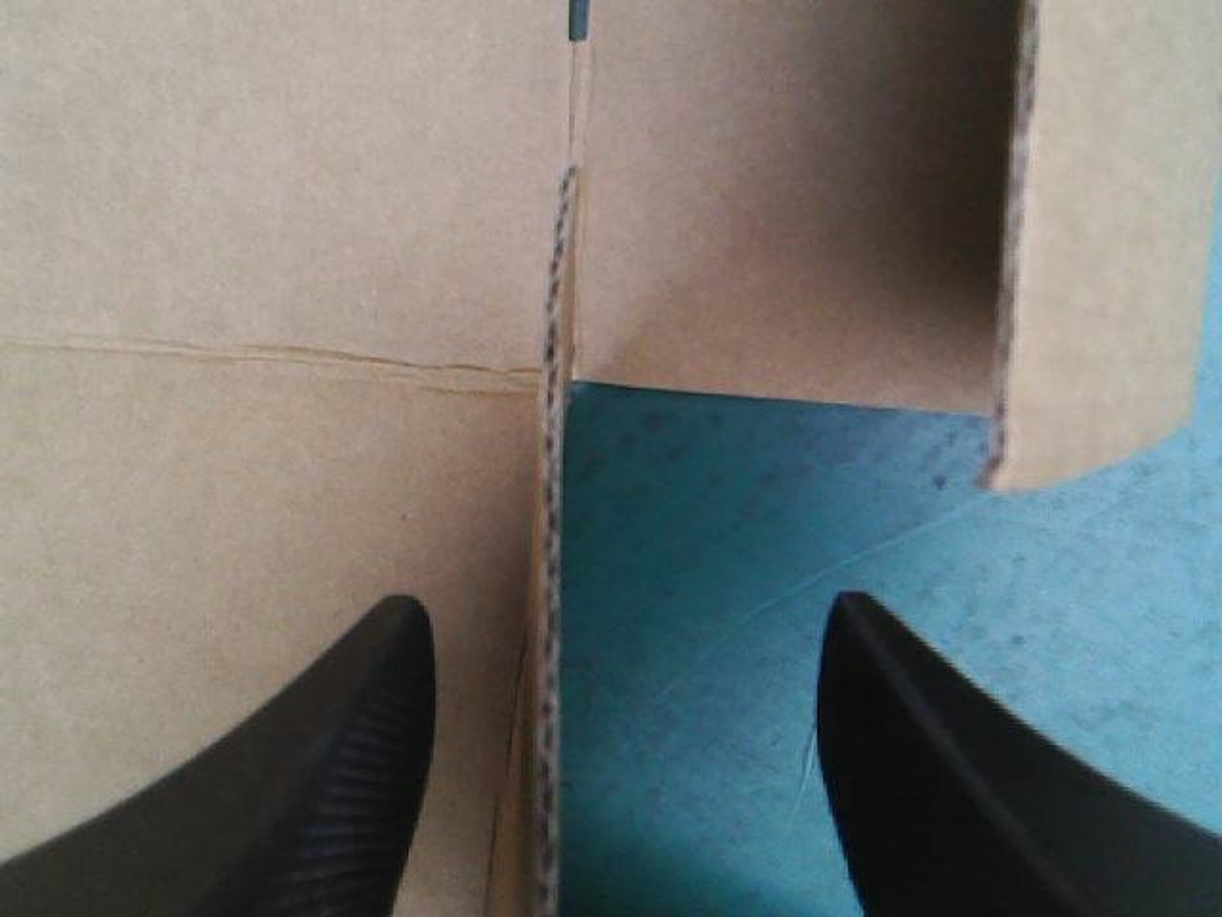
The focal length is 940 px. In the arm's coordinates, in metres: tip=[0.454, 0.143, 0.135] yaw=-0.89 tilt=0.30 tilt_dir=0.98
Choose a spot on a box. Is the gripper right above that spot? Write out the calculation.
Box: at (287, 306)
Where the gripper would land: (643, 557)
Offset right in the picture ≈ -0.070 m
Offset up in the picture ≈ 0.047 m
Picture right, in the arm's axes = (cos(yaw), sin(yaw)) = (cos(-0.89), sin(-0.89)) = (0.629, -0.777)
Picture up, in the arm's axes = (-sin(yaw), cos(yaw)) = (0.777, 0.629)
Move = offset right × picture right + offset up × picture up = -0.070 × (0.629, -0.777) + 0.047 × (0.777, 0.629) = (-0.008, 0.084) m
Goal = tip + move = (0.454, 0.143) + (-0.008, 0.084) = (0.446, 0.227) m
Distance to move = √((-0.008)² + 0.084²) = 0.084 m
Lined up (within 0.02 m)? 0.084 ≥ 0.02, so no
